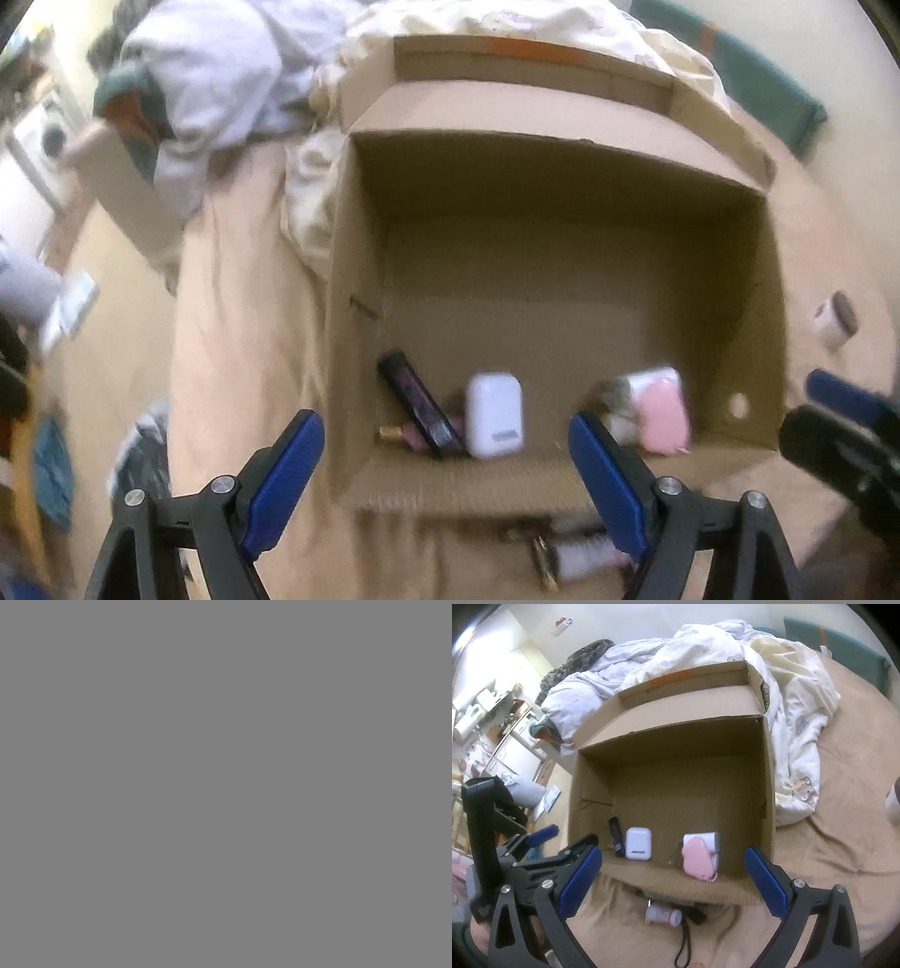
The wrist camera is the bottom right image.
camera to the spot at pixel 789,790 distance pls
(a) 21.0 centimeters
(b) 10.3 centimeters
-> a
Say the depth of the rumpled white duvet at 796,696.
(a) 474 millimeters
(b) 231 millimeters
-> b
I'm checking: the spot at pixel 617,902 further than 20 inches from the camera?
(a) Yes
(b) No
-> b
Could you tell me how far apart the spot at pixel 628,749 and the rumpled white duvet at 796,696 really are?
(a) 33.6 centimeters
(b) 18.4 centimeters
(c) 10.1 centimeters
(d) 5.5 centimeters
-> a
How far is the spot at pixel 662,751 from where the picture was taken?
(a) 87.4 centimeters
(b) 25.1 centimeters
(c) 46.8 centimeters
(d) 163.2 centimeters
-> b
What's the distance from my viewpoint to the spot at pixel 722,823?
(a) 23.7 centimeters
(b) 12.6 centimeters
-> a
